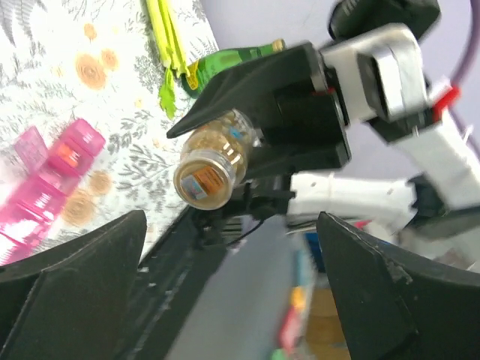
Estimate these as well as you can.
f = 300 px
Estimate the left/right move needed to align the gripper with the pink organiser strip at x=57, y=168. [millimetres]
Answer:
left: 177
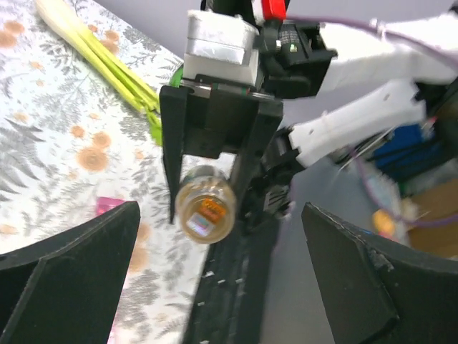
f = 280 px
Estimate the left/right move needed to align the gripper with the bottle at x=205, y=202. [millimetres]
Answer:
left: 11
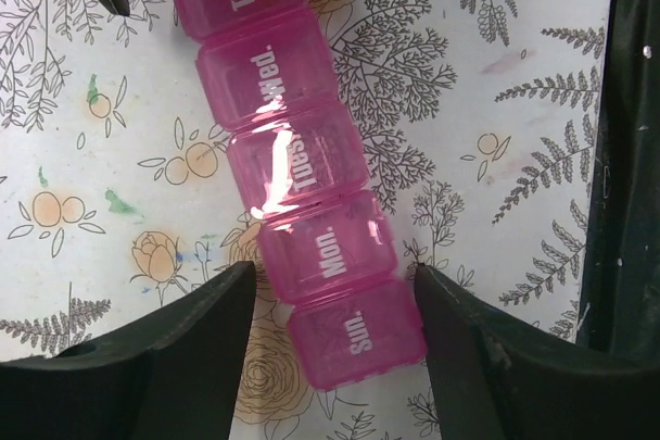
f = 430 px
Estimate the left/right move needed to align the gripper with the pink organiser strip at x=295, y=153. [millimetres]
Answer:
left: 12
